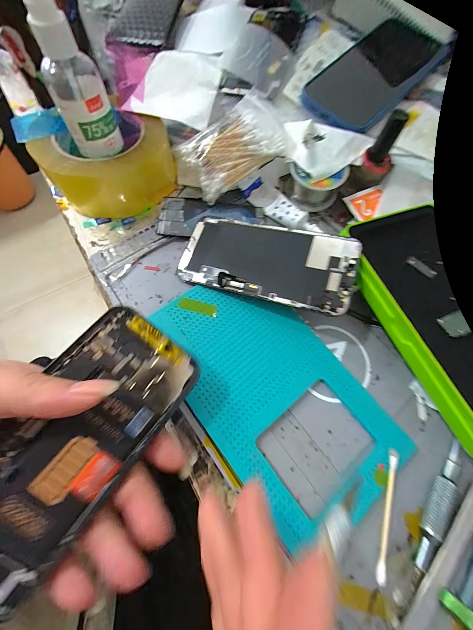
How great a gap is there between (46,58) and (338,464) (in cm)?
34.4

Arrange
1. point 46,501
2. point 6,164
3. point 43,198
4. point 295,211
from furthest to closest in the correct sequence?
point 43,198 → point 6,164 → point 295,211 → point 46,501

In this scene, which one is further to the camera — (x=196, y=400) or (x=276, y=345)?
(x=276, y=345)

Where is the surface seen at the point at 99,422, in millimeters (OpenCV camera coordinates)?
(-77, 60, 137)

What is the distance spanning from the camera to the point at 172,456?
14.9 centimetres

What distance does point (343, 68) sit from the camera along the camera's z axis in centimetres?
26.0

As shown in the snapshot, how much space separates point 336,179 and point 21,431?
29.9cm

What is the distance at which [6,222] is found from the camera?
3.935 feet

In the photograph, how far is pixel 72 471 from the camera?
0.420 ft

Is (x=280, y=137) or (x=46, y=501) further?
(x=280, y=137)

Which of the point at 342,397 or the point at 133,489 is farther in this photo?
the point at 342,397

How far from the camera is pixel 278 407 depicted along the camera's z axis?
0.176 m

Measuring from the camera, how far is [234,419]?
0.171 m

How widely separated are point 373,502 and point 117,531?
0.154 m

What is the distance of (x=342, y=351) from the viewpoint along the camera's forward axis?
20.1cm

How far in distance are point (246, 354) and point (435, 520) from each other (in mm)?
155

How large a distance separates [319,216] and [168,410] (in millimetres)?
231

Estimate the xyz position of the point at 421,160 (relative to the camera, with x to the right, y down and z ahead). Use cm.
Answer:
(18.4, -15.4, 24.2)

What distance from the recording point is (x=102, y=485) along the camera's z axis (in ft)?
0.428

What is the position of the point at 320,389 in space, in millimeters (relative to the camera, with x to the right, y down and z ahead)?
(65, 57, 188)

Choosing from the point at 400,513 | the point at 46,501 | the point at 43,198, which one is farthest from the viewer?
the point at 43,198

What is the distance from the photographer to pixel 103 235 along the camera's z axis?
237 millimetres

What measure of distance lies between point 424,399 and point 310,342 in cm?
9.5
